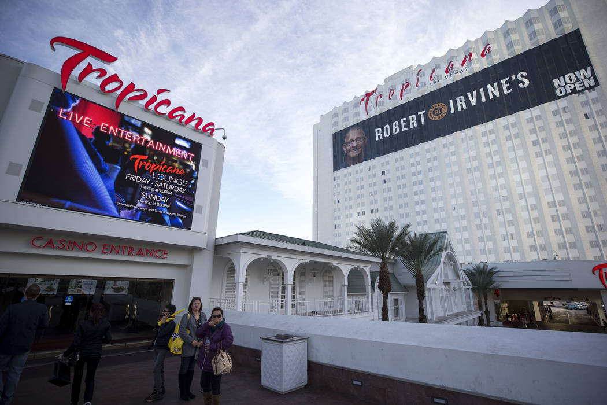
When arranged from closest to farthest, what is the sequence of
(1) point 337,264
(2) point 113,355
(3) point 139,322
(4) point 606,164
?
(2) point 113,355 → (3) point 139,322 → (1) point 337,264 → (4) point 606,164

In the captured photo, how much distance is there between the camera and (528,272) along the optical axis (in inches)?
1272

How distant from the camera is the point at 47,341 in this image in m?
9.40

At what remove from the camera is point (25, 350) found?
432 cm

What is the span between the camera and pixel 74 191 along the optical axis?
9742 mm

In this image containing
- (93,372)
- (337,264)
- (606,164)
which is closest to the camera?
(93,372)

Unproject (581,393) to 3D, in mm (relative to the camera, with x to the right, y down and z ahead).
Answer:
(3378, 2319, 3303)

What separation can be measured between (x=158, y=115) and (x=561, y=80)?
7782 cm

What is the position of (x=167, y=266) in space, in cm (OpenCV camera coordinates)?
(-616, 289, 1232)

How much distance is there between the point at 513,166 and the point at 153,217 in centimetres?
7638

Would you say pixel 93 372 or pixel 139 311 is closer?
pixel 93 372

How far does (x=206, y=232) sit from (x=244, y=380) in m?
8.12

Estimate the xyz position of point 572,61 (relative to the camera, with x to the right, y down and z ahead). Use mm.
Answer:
(54429, -28533, 55156)

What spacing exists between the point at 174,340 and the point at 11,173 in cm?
852

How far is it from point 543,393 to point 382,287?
651 inches

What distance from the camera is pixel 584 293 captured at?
1305 inches

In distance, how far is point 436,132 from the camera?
6694 centimetres

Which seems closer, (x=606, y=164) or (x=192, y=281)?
(x=192, y=281)

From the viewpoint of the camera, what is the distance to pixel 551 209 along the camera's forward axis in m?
57.8

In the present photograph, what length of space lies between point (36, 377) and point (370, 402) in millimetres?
8110

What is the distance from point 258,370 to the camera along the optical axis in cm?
687

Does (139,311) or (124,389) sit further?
(139,311)

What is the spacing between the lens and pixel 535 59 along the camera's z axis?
57.3 meters
